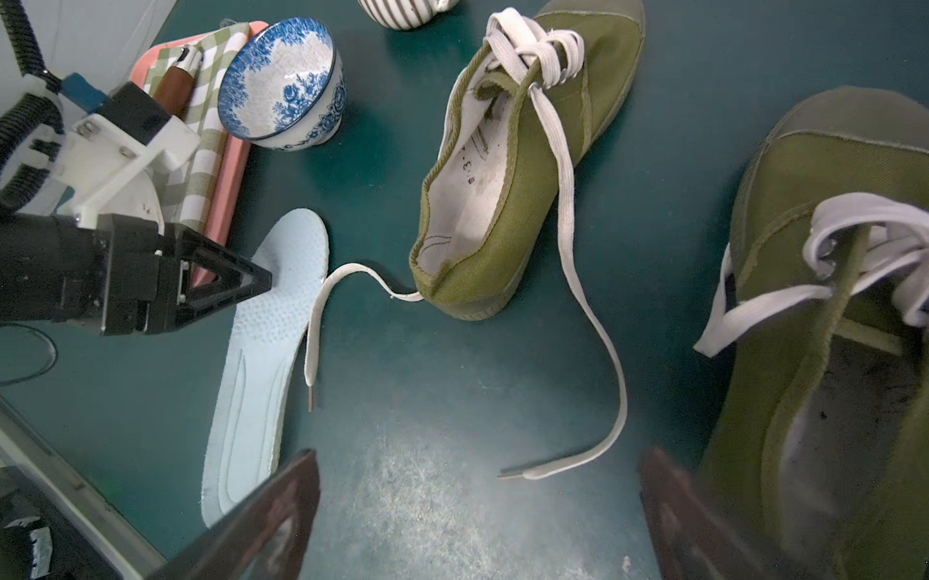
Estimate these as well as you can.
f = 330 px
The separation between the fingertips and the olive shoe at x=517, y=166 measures 0.161 meters.
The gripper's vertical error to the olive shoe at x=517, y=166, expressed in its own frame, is 0.060 meters up.
